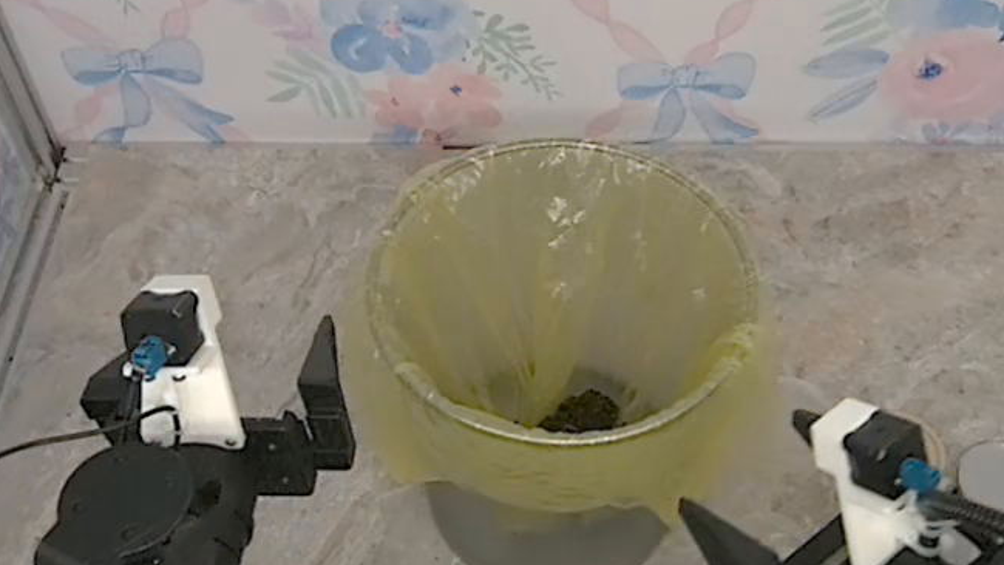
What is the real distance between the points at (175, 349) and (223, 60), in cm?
68.8
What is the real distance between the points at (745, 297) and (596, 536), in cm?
28.7
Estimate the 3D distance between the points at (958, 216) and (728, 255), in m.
0.492
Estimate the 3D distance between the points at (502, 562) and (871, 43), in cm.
64.2
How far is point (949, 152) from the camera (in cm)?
124.8
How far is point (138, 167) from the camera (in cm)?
122.8
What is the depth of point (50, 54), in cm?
117.1
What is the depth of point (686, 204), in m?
0.830
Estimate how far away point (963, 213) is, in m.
1.184
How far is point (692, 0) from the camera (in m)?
1.134
